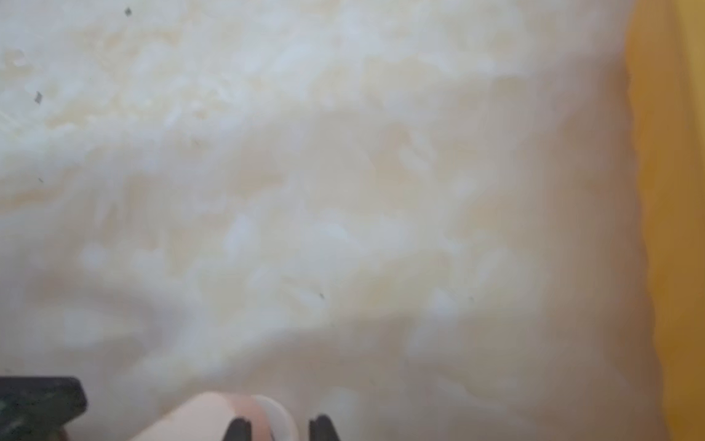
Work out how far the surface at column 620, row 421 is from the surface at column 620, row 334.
22 millimetres
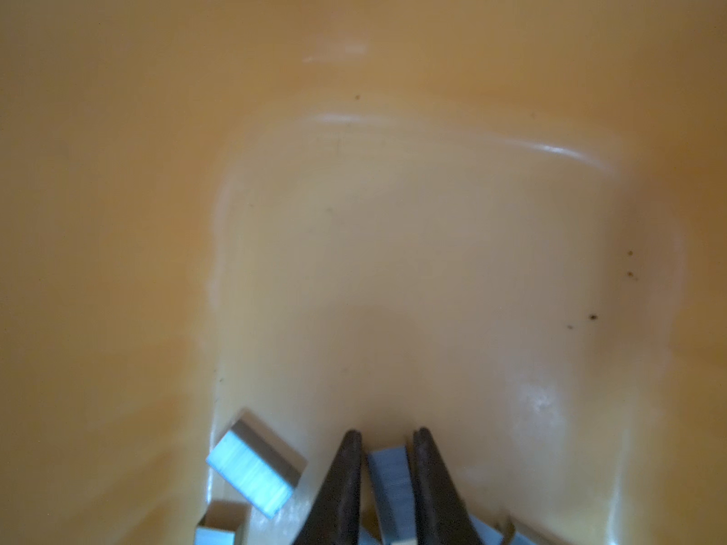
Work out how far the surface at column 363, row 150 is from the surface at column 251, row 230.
42 millimetres
